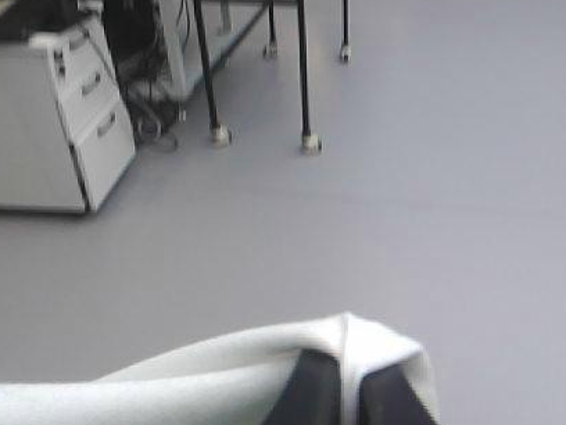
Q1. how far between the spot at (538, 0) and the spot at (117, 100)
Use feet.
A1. 8.6 feet

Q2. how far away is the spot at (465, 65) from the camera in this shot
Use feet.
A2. 10.1 feet

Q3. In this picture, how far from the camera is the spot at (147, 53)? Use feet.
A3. 9.1 feet

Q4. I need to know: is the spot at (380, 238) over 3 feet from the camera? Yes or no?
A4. yes

